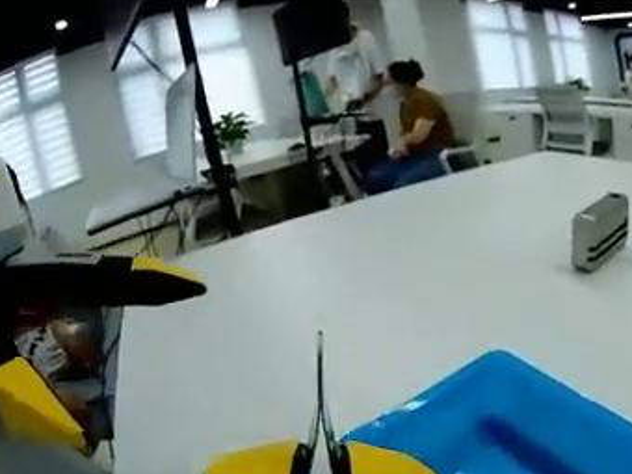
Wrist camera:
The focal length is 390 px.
What's the camera's distance to the container at (592, 458)?

About 148 millimeters.

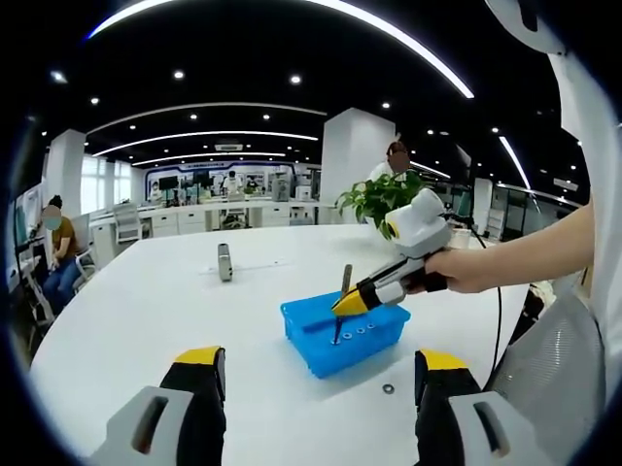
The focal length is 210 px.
What's the camera's distance to point (292, 87)?

About 2425 millimeters.

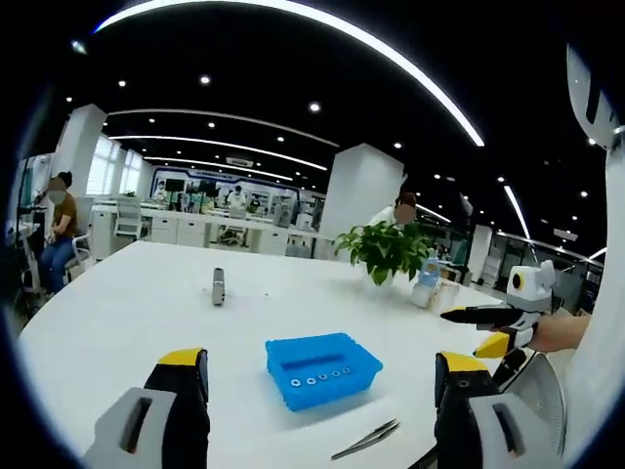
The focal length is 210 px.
What's the camera's distance to the container at (294, 355)?

About 330 millimeters.

